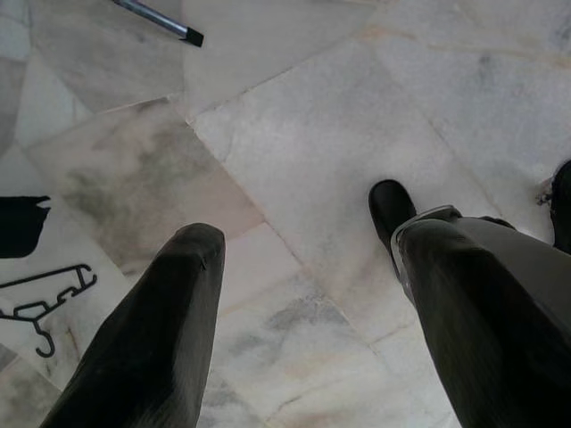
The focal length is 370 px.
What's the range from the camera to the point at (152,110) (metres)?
0.655 metres.
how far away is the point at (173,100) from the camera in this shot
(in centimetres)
The camera is 64.6 centimetres from the point at (173,100).
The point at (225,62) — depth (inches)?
It's about 24.6 inches away.
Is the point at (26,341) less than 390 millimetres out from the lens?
No
